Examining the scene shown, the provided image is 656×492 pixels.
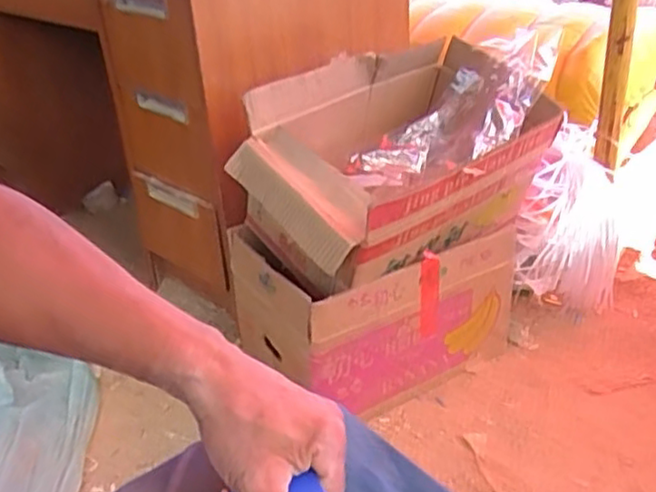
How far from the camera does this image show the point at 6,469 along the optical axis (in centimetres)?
107.1

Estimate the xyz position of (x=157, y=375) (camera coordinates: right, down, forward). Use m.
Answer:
(-0.102, 0.078, 0.412)

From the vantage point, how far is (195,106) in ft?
3.579

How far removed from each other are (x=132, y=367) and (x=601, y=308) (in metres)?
1.063

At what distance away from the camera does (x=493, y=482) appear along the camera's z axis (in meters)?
0.981

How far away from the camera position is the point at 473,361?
46.96 inches

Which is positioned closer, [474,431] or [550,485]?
[550,485]

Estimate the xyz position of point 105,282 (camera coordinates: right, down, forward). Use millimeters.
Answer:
(-136, 22, 421)

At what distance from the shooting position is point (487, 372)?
46.80 inches

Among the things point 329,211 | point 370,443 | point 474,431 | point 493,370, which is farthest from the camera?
point 493,370

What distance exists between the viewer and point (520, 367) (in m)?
1.194

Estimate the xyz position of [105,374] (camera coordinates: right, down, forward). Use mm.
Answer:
(-396, 229, 1226)

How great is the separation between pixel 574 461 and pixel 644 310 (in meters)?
0.423

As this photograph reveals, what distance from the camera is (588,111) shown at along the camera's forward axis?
1.475 meters

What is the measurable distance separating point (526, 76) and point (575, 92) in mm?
452

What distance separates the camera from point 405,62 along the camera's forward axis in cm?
116.0

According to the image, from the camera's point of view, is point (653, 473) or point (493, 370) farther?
point (493, 370)

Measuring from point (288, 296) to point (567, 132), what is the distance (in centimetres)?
71.1

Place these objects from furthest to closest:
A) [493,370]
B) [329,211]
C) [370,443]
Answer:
[493,370] > [329,211] > [370,443]

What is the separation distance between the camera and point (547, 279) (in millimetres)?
1214

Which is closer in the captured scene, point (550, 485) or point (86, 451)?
point (550, 485)

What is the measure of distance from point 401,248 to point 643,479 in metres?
0.486

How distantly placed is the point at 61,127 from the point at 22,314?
1500 mm
